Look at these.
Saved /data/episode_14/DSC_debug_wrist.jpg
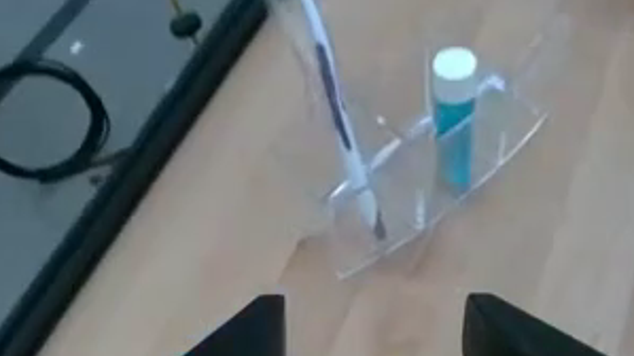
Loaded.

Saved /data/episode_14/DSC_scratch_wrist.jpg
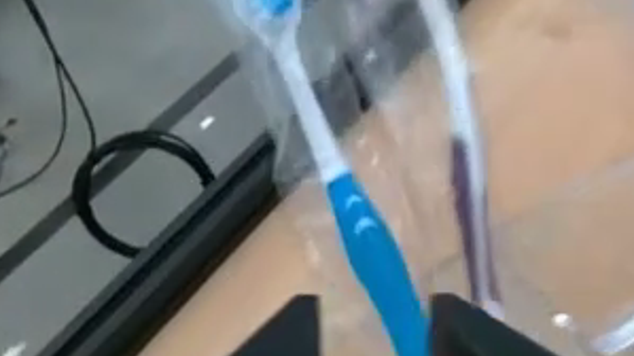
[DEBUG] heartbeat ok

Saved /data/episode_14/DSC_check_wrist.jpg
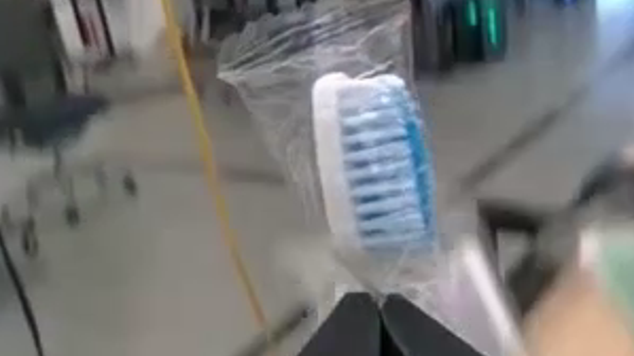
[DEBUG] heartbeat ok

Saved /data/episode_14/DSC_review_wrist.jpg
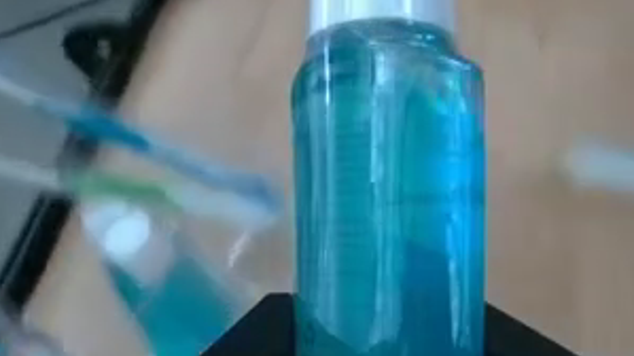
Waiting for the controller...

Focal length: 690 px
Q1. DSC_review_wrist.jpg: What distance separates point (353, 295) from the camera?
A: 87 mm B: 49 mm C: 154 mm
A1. A

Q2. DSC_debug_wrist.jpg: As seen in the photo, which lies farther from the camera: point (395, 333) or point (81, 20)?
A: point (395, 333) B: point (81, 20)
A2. B

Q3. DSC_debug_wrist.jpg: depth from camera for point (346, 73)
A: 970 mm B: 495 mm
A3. B

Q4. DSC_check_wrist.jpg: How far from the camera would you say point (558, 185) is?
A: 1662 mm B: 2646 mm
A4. B

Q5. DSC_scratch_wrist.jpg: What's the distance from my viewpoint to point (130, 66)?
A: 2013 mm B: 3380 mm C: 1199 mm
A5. A

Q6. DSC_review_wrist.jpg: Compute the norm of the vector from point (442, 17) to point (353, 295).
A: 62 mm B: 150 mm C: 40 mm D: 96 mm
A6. C

